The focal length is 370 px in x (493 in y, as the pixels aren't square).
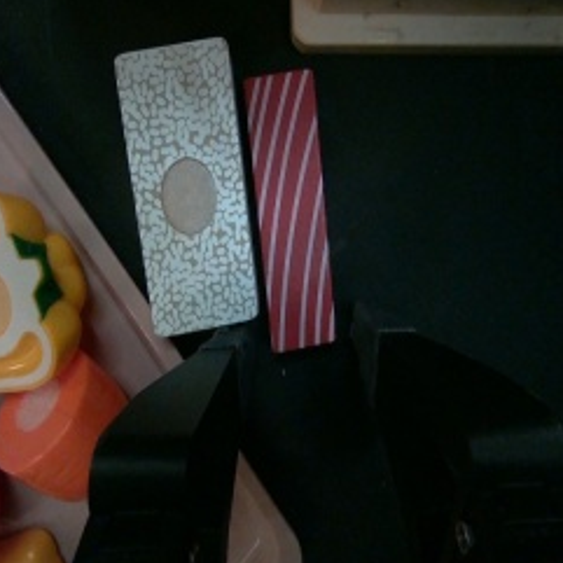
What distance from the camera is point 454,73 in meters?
0.138

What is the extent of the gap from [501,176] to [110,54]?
151 mm

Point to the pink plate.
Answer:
(258,536)

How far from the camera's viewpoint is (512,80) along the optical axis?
0.457ft

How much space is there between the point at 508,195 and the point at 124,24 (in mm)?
152

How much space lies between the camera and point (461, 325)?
14.5 cm

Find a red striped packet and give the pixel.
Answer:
(290,209)

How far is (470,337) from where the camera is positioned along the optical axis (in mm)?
146

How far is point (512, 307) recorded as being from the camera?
14.6 centimetres

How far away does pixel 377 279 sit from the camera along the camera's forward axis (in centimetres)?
14.2

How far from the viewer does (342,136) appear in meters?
0.137

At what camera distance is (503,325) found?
5.76 inches

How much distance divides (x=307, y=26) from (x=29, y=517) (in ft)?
0.556

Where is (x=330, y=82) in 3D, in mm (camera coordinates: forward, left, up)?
(136, -18, 55)

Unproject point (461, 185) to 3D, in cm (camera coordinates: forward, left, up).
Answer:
(14.1, -7.0, 2.8)
